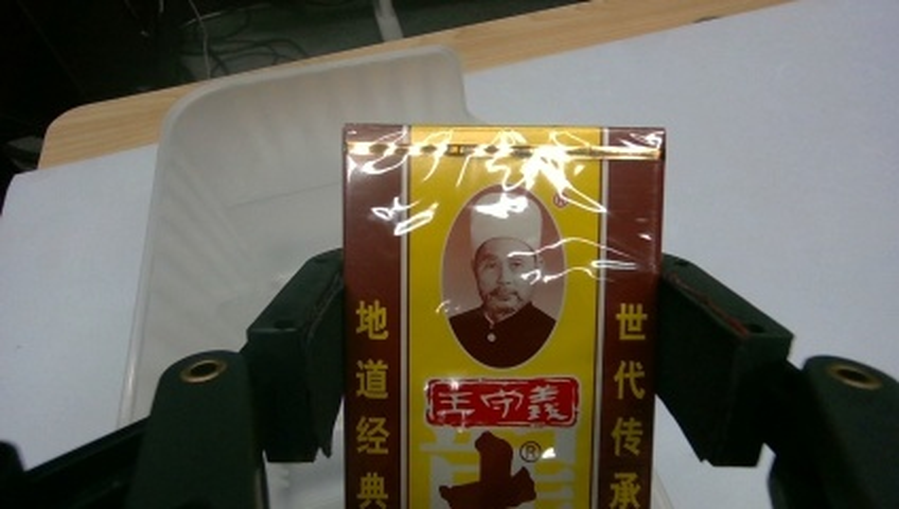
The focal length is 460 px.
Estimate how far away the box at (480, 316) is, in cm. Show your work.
True size ≈ 5.2 cm
Opposite edges: (345, 314), (655, 320)
Apparent size = sqrt((655 - 345)^2 + (320 - 314)^2) = 310 px
Distance = focal length * true size / apparent size = 460 * 5.2 / 310 = 7.7 cm
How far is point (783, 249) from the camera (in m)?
0.249
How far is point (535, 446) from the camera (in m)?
0.077
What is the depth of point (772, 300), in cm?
23.3
